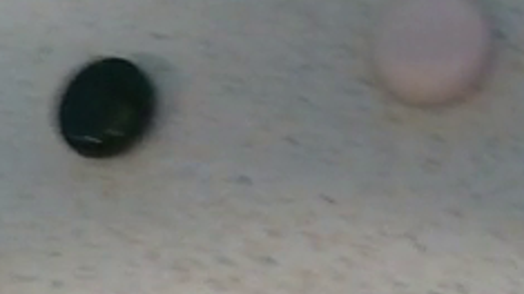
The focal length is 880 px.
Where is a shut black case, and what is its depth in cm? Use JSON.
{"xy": [108, 105], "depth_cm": 39.5}
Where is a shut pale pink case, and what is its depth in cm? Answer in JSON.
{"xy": [433, 47], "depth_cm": 35.2}
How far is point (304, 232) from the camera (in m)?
0.362
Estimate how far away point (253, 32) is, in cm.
40.5
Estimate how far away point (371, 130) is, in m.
0.368
